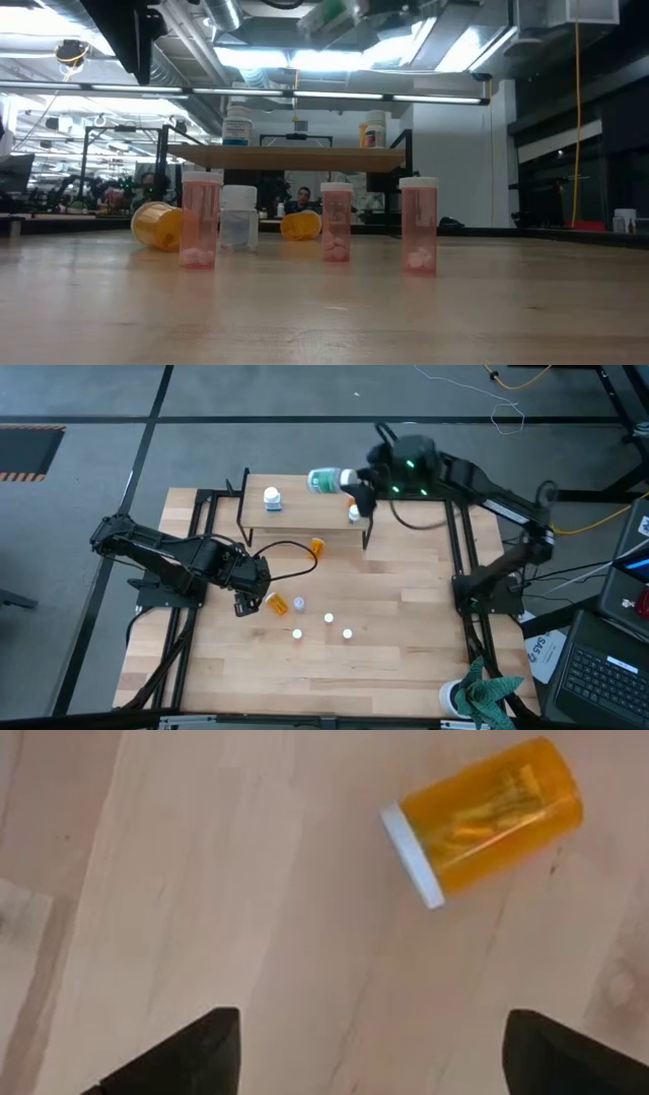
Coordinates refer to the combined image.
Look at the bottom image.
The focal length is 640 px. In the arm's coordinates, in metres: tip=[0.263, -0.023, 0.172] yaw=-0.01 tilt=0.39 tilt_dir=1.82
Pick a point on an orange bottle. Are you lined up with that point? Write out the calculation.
Orange bottle: at (487, 821)
Going straight down, the gripper lands at: (376, 993)
Offset right in the picture ≈ 0.041 m
Offset up in the picture ≈ 0.067 m
Picture right, in the arm's axes = (cos(yaw), sin(yaw)) = (cos(-0.01), sin(-0.01)) = (1.000, -0.010)
Picture up, in the arm's axes = (-sin(yaw), cos(yaw)) = (0.010, 1.000)
Move = offset right × picture right + offset up × picture up = 0.041 × (1.000, -0.010) + 0.067 × (0.010, 1.000) = (0.042, 0.067) m
Target = tip + move = (0.263, -0.023) + (0.042, 0.067) = (0.305, 0.044) m
Length of the move = √(0.042² + 0.067²) = 0.079 m
Lined up (within 0.02 m)? 0.079 ≥ 0.02, so no
